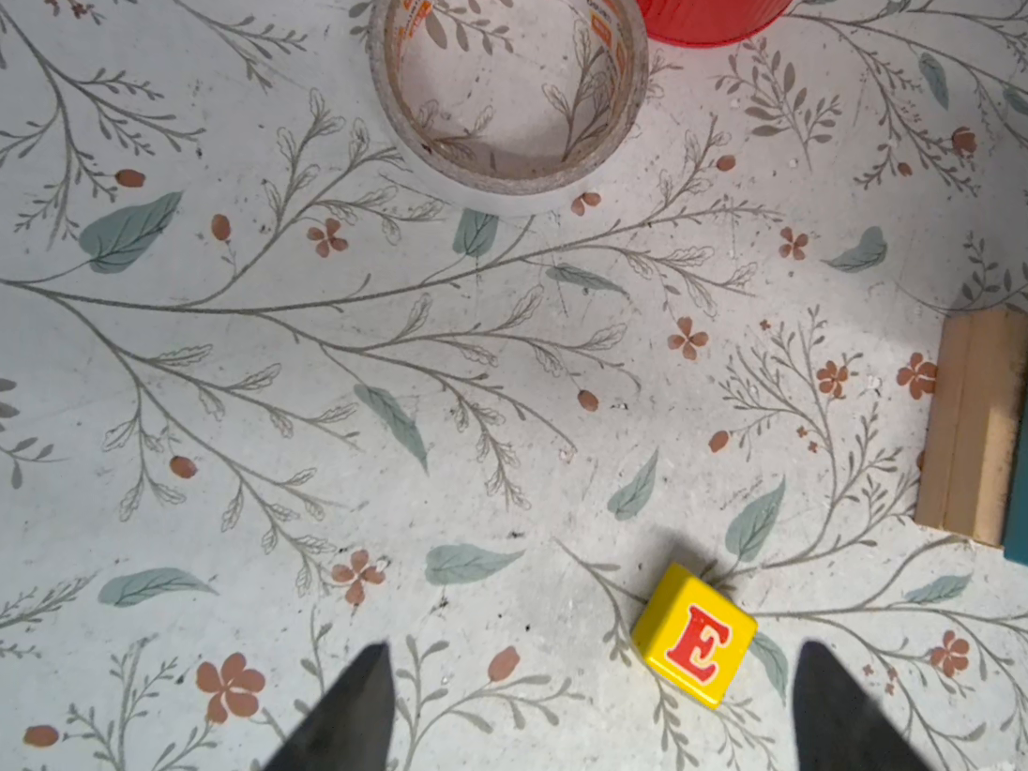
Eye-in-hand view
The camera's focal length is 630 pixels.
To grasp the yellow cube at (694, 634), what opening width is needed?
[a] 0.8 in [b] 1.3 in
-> [b]
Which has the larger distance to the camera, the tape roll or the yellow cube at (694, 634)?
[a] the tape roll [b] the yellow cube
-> [a]
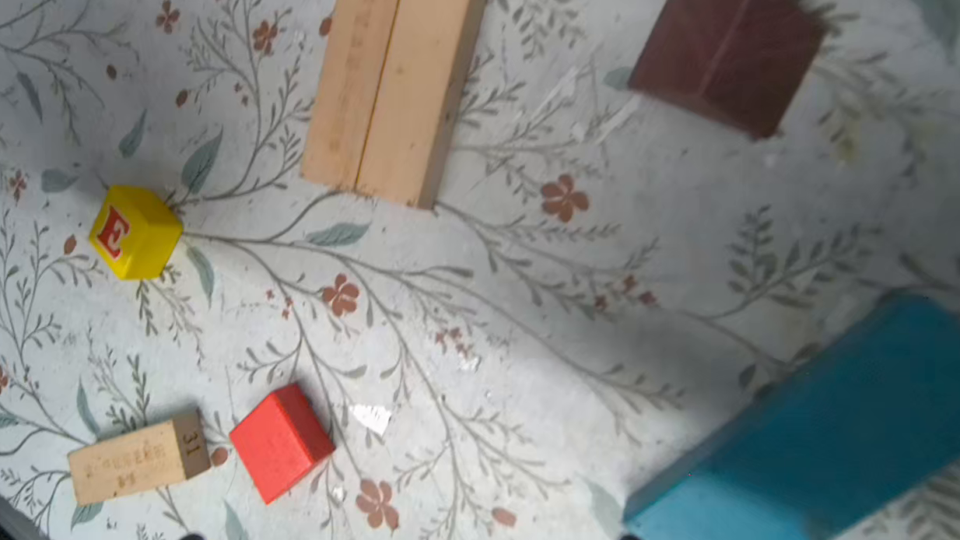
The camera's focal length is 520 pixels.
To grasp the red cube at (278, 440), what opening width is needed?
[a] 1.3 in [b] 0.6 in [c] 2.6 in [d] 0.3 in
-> [a]
